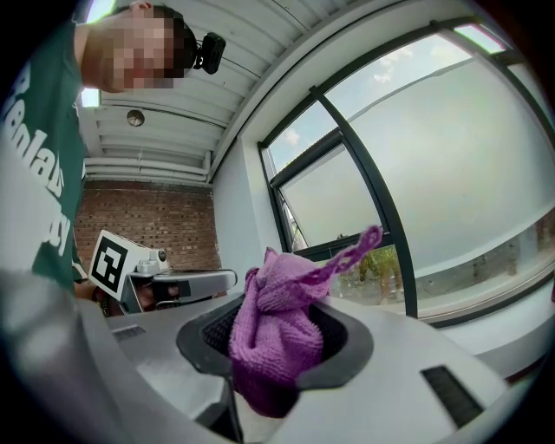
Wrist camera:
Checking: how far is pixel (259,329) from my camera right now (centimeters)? 6.7cm
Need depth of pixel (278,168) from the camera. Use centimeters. 136.3cm
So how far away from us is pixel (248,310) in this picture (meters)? 0.075m
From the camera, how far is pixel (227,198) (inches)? 61.2in
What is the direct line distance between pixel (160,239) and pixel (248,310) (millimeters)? 2000mm
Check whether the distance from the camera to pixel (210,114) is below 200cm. Yes
